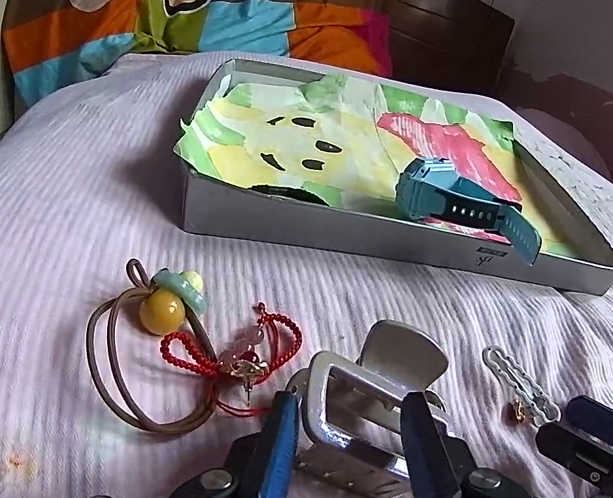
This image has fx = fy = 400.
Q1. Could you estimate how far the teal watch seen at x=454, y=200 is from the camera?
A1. 23.7 cm

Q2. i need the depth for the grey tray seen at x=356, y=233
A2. 21.5 cm

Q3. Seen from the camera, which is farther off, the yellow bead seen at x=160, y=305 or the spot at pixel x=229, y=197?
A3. the spot at pixel x=229, y=197

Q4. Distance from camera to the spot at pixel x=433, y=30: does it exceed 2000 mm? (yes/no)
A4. no

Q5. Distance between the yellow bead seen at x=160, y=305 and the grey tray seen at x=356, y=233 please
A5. 11.3 cm

